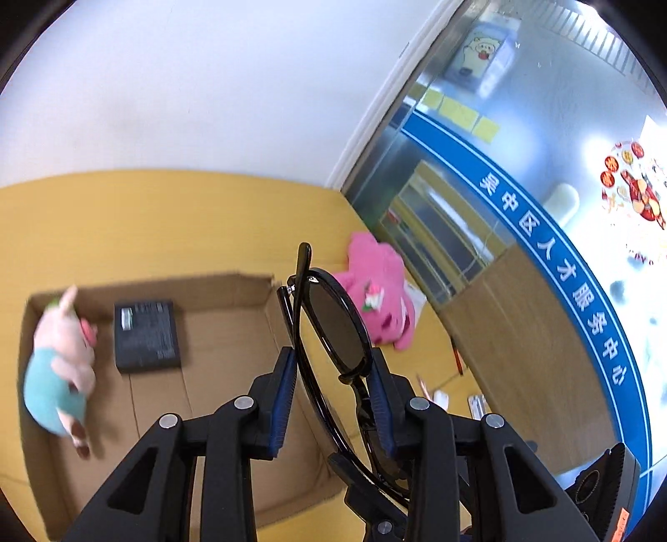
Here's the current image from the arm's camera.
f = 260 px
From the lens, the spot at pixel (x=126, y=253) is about 38.5 cm away.
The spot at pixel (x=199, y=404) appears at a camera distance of 30.3 cm.
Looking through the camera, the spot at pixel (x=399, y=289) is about 53.6 cm away.
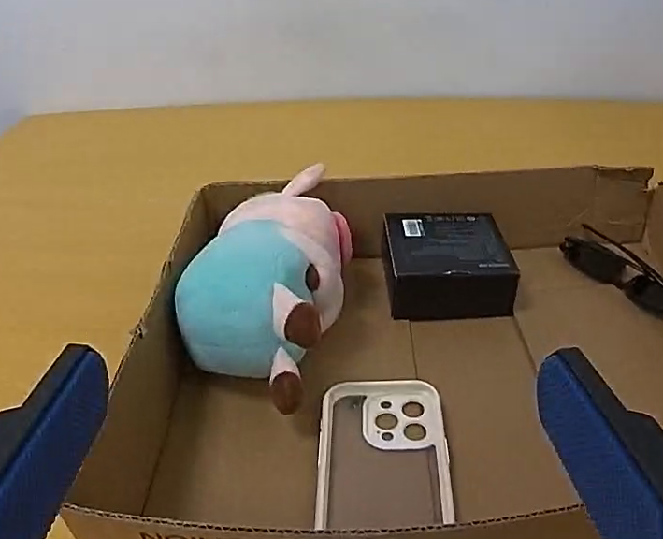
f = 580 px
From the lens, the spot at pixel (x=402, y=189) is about 51.1 cm away.
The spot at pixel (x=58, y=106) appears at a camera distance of 98.9 cm.
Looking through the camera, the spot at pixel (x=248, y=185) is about 49.8 cm away.
